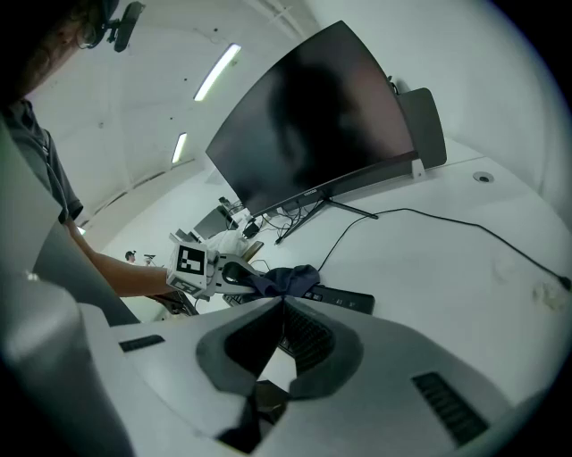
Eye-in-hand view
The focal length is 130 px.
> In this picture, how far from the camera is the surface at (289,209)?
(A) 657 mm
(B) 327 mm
A
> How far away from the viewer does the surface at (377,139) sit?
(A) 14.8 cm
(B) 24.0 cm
B
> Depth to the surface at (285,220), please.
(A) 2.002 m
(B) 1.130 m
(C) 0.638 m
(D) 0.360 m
C
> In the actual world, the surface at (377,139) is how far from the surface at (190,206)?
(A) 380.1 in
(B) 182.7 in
B
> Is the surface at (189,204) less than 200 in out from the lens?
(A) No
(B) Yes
B
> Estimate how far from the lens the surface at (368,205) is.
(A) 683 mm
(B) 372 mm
B
